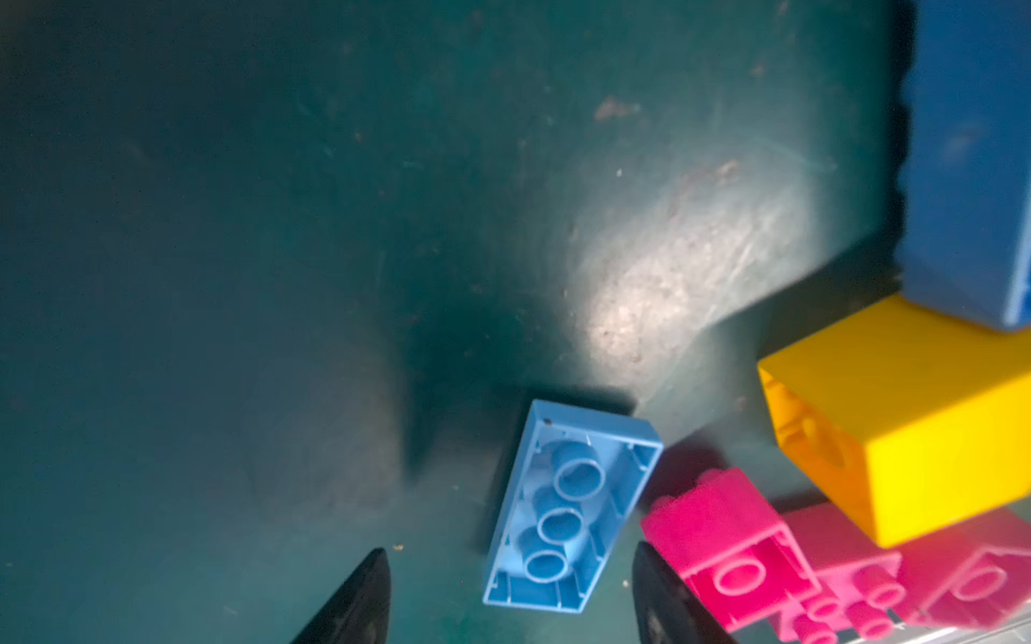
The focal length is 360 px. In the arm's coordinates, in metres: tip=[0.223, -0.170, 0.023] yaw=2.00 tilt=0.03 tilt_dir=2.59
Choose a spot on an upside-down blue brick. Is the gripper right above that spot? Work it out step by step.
Upside-down blue brick: at (570, 513)
Where the gripper would land: (504, 528)
Gap right in the picture ≈ 0.018 m
Gap up in the picture ≈ 0.005 m
Picture right, in the arm's axes = (cos(yaw), sin(yaw)) = (cos(2.00), sin(2.00)) = (-0.416, 0.909)
Picture up, in the arm's axes = (-sin(yaw), cos(yaw)) = (-0.909, -0.416)
Move = gap right × picture right + gap up × picture up = 0.018 × (-0.416, 0.909) + 0.005 × (-0.909, -0.416) = (-0.012, 0.014) m
New position = tip + move = (0.223, -0.170) + (-0.012, 0.014) = (0.211, -0.156) m
Length of the move = √((-0.012)² + 0.014²) = 0.018 m
Lined up (within 0.02 m)? 0.018 < 0.02, so yes
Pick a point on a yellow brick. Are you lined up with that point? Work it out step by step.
Yellow brick: at (914, 440)
Where the gripper would land: (504, 528)
Gap right in the picture ≈ 0.078 m
Gap up in the picture ≈ 0.043 m
Picture right, in the arm's axes = (cos(yaw), sin(yaw)) = (cos(2.00), sin(2.00)) = (-0.416, 0.909)
Picture up, in the arm's axes = (-sin(yaw), cos(yaw)) = (-0.909, -0.416)
Move = gap right × picture right + gap up × picture up = 0.078 × (-0.416, 0.909) + 0.043 × (-0.909, -0.416) = (-0.072, 0.053) m
New position = tip + move = (0.223, -0.170) + (-0.072, 0.053) = (0.151, -0.117) m
Length of the move = √((-0.072)² + 0.053²) = 0.089 m
Lined up (within 0.02 m)? 0.089 ≥ 0.02, so no
